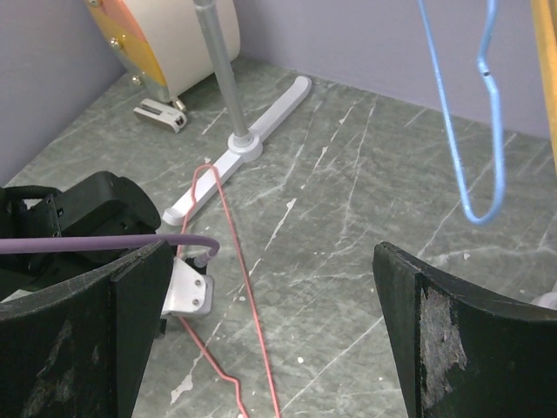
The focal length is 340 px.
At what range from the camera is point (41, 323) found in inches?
2.87

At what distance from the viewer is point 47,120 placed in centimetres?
68.1

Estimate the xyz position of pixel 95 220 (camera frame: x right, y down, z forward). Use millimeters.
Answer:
(-151, 11, 271)

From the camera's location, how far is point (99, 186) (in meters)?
0.274

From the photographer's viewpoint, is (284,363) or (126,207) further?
(284,363)

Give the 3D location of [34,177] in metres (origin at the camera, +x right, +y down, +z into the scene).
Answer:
(-0.467, -0.055, 0.630)

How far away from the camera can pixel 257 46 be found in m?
0.716

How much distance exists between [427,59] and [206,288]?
49.8 centimetres

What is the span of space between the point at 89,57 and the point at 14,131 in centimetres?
21.1

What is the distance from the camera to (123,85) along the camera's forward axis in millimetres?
740

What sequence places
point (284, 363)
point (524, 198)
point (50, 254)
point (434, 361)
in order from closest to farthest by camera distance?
1. point (434, 361)
2. point (50, 254)
3. point (284, 363)
4. point (524, 198)

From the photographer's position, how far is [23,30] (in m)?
0.592

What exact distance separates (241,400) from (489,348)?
0.408m

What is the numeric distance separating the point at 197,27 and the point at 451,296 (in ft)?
1.933

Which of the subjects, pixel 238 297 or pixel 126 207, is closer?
pixel 126 207

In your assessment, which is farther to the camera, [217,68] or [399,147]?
[399,147]

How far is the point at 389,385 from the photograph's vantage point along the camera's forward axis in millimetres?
402

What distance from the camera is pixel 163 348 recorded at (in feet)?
1.478

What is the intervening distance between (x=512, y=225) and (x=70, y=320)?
554 millimetres

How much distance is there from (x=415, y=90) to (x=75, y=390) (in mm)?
652

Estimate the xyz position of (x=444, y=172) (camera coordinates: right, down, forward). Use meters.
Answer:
(0.254, -0.054, 0.543)

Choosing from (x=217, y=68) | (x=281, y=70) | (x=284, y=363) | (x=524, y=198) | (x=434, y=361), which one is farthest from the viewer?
(x=281, y=70)

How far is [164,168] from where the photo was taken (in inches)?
23.95
